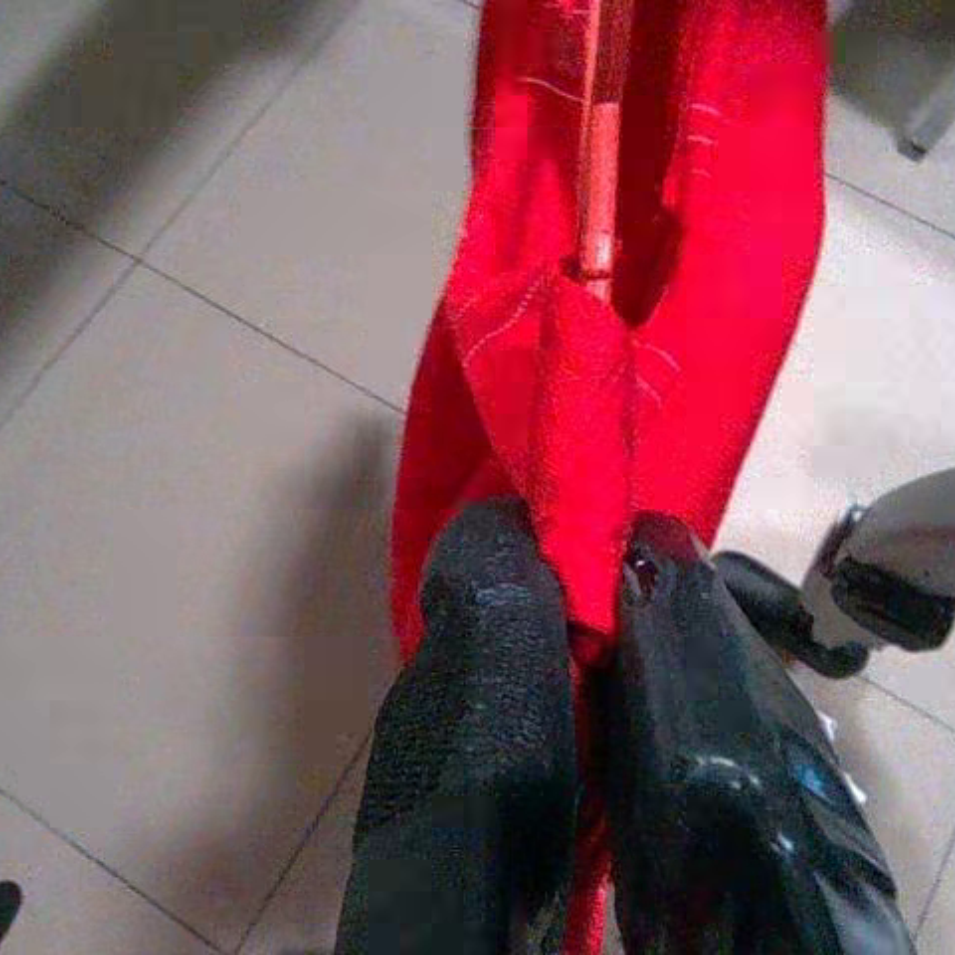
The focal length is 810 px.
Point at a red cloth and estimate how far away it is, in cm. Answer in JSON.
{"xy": [581, 406], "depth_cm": 8.0}
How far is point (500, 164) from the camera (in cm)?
13.7
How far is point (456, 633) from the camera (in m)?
0.066
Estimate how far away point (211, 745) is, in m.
0.797
